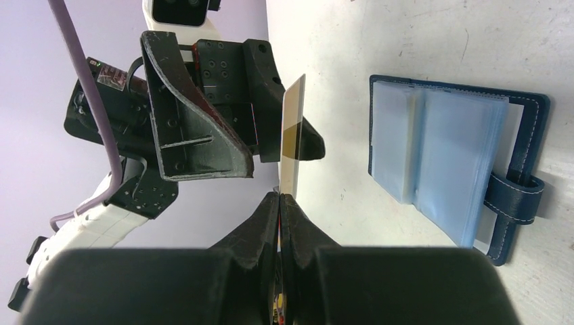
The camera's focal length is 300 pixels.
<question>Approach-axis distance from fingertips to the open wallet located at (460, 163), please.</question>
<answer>roughly 3.5cm</answer>
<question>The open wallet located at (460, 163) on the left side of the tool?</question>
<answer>no</answer>
